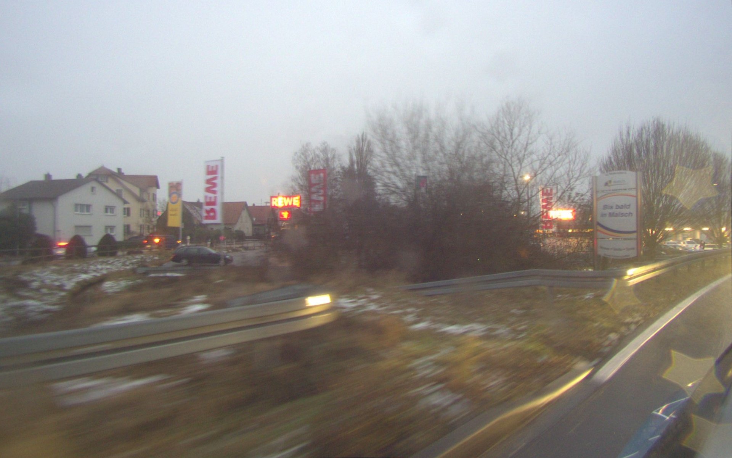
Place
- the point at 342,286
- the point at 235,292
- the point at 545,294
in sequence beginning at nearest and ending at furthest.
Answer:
the point at 545,294, the point at 235,292, the point at 342,286

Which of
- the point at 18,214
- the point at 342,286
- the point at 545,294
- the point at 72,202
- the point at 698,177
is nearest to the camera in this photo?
the point at 545,294

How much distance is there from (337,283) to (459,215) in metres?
4.42

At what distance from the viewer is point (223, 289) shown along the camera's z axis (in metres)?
9.80

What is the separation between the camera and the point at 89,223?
170ft

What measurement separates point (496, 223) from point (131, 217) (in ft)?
232

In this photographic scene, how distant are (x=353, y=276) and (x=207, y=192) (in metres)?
17.5

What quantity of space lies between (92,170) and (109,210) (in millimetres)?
14275

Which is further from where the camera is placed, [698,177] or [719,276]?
[698,177]

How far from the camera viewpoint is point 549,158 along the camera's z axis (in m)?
16.7

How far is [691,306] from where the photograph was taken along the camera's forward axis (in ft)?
23.1

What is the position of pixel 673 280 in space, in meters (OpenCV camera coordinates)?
(8.74, 1.51, 10.59)

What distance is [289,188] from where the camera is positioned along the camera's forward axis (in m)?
14.6

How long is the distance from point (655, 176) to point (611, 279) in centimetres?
1809

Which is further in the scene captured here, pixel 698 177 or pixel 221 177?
pixel 221 177

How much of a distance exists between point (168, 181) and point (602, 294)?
3563cm

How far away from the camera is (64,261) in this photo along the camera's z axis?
87.8 feet

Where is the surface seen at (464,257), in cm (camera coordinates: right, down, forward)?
(314, 96, 1142)

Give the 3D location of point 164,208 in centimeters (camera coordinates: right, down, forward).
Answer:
(-2022, -158, 3886)

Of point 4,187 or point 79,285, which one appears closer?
point 79,285

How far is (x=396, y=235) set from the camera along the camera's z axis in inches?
470

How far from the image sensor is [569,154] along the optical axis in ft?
59.8

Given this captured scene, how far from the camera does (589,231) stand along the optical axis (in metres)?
12.5
